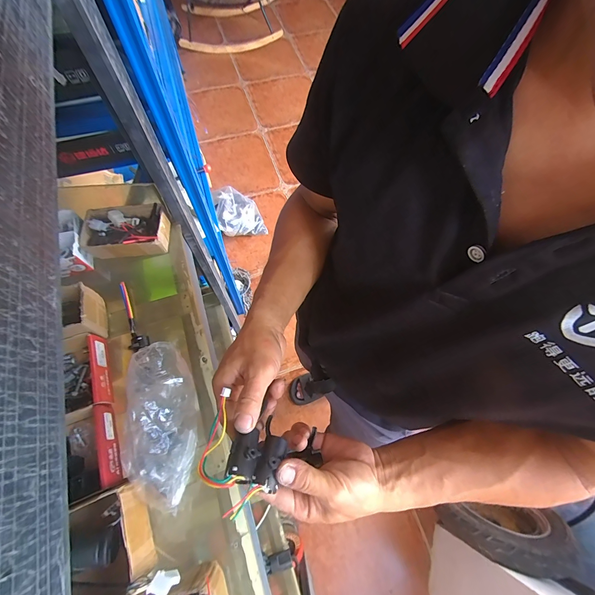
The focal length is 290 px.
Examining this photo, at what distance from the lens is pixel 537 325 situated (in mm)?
175

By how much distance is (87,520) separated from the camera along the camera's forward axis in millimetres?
361

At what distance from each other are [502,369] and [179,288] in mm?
477

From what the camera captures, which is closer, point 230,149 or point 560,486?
point 560,486

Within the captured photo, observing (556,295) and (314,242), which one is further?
(314,242)

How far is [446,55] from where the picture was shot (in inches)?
6.06

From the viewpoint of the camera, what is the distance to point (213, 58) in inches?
73.01

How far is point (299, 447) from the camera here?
11.61 inches

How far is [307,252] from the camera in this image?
376 millimetres

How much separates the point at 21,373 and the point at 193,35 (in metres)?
2.550

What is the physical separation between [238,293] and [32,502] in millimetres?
1232

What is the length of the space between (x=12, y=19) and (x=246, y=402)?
1.048 ft

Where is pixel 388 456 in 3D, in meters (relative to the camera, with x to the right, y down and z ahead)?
(0.094, 0.166, 0.308)

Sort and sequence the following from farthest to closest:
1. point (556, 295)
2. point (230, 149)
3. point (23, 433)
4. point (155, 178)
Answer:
1. point (230, 149)
2. point (155, 178)
3. point (556, 295)
4. point (23, 433)

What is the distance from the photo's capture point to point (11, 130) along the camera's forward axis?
148 mm

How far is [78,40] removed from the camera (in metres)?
0.290

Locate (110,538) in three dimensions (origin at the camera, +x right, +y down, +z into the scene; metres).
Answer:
(-0.212, 0.271, 0.335)

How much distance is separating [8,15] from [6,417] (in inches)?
9.54

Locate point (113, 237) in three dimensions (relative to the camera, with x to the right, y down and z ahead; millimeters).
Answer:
(-330, -108, 516)

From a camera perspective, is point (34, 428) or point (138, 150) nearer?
point (34, 428)

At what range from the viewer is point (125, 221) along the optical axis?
0.531 m

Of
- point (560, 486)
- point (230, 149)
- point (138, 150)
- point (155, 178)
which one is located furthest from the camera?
point (230, 149)

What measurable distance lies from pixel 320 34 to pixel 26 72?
2.774 m
